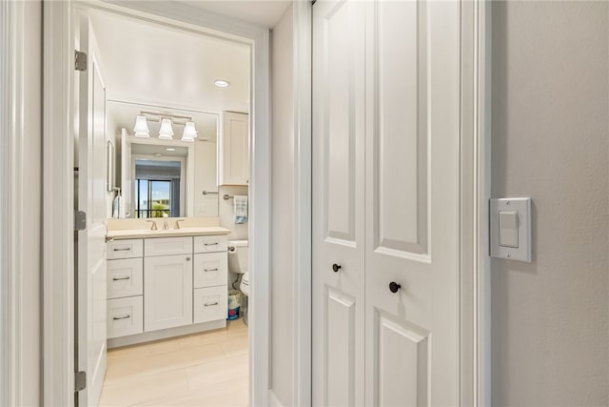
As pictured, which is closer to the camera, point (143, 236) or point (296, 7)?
point (296, 7)

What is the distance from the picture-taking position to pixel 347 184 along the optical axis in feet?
3.66

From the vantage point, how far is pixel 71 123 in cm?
126

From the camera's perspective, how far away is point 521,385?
0.57m

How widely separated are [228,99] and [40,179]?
1855mm

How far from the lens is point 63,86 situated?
1.23 metres

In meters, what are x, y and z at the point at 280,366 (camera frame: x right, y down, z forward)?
(-0.12, 0.82, 1.56)

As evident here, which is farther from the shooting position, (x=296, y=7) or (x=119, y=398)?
(x=119, y=398)

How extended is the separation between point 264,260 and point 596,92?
1431 mm

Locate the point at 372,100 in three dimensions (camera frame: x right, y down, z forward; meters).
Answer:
(0.22, -0.33, 0.99)

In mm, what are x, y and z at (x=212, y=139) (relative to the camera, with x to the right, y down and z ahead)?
(-988, -686, 3320)

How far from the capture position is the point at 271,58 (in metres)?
1.63

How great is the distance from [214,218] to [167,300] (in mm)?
967

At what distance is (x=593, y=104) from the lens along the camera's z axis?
0.47 meters

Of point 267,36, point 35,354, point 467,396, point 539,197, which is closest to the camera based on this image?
point 539,197

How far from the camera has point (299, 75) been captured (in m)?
1.32

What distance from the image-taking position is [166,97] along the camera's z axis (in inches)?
106

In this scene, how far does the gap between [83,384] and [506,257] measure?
5.71ft

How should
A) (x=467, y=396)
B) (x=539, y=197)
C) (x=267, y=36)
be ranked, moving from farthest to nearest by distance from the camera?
(x=267, y=36) → (x=467, y=396) → (x=539, y=197)

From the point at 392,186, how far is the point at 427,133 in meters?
0.18

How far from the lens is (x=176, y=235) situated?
2656 millimetres

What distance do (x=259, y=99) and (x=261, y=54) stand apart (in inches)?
9.1

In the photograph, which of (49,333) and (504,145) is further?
(49,333)
